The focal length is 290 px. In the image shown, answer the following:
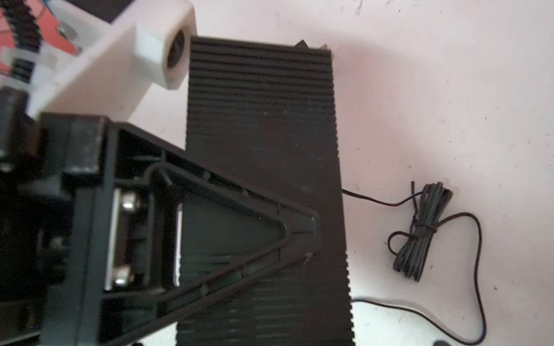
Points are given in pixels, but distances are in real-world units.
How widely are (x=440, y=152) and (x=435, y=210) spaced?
4.5 centimetres

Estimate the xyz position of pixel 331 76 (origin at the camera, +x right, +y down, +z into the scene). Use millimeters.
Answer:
(25, -42, 138)

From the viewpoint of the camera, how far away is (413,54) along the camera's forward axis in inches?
9.77

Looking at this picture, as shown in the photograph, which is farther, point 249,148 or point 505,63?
point 505,63

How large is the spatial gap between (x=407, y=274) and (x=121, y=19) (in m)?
0.20

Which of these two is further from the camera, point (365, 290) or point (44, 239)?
point (365, 290)

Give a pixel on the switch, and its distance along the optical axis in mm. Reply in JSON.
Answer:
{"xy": [262, 166], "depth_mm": 121}

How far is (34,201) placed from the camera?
8.9 cm

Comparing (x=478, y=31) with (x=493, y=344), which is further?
(x=478, y=31)

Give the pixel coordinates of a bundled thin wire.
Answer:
(421, 238)

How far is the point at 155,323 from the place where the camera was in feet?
0.28

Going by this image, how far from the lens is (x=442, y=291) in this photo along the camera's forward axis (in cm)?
18.2

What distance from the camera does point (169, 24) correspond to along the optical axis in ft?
0.43

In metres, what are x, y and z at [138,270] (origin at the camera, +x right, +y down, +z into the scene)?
(-0.043, 0.029, 0.092)

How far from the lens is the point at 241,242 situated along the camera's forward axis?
0.361ft

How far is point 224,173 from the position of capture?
0.11 m

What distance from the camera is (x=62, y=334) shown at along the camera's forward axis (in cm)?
7.7

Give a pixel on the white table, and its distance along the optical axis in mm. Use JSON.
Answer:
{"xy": [518, 88], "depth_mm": 208}

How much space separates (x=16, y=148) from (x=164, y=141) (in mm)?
37

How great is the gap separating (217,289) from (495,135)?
8.31 inches
